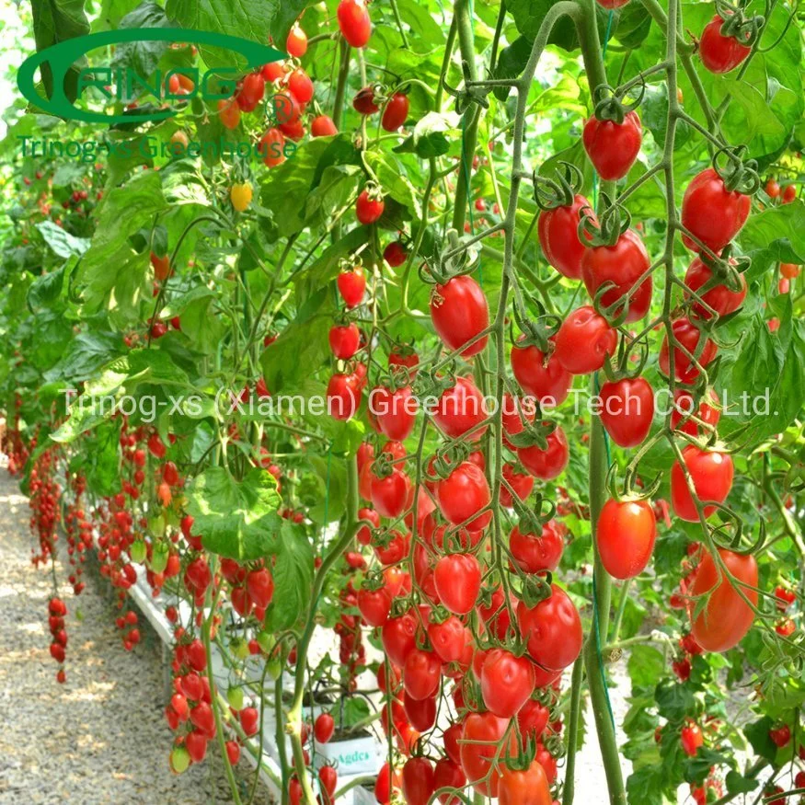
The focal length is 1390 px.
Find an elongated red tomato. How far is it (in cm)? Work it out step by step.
Pixel: (724, 601)
Opposite edges: (715, 650), (733, 552)
Span in pixels = √((733 − 715)² + (650 − 552)²) = 100 px
Real span ≈ 4.4 cm
Depth = focal length × real span / span in pixels = 1390 × 4.4 / 100 = 61.2 cm
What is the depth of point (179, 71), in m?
1.19
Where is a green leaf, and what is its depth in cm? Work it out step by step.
Pixel: (117, 255)
Opposite edges: (109, 316), (139, 174)
Span in pixels = √((139 − 109)² + (316 − 174)²) = 145 px
Real span ≈ 12.4 cm
Depth = focal length × real span / span in pixels = 1390 × 12.4 / 145 = 118.9 cm
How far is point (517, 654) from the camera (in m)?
0.62
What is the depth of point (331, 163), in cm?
94.5
